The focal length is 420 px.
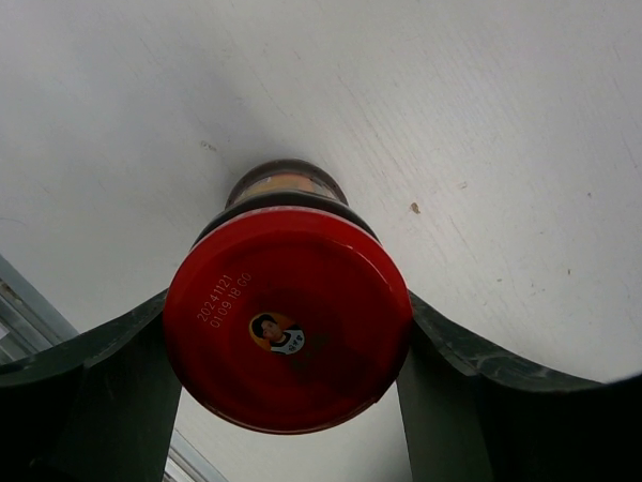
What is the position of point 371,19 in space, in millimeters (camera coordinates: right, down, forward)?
(26, -111, 213)

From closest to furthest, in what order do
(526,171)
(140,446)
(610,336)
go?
(140,446)
(526,171)
(610,336)

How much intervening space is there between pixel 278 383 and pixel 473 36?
19.9 centimetres

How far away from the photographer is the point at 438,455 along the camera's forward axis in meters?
0.093

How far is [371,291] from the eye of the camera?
0.108m

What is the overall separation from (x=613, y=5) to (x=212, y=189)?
0.747 feet

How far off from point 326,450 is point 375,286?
22.0cm

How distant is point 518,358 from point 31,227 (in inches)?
9.86

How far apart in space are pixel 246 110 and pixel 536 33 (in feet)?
0.509

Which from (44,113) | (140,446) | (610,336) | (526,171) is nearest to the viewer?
(140,446)

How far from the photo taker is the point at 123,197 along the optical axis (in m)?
0.228

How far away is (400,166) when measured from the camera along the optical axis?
0.234 m

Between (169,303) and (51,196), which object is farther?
(51,196)

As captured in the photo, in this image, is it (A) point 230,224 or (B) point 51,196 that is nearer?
(A) point 230,224

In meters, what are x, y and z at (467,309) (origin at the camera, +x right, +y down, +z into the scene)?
(0.090, 0.042, 0.261)

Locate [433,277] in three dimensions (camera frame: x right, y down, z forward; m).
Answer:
(0.068, 0.022, 0.254)

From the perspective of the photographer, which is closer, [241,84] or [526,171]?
[241,84]

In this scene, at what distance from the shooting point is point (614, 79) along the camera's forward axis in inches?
9.02

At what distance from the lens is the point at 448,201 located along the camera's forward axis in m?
0.242

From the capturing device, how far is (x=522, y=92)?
0.228 m

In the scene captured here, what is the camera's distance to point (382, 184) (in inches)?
9.30

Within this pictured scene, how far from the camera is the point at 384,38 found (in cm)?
21.5

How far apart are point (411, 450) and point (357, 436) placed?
0.593 ft
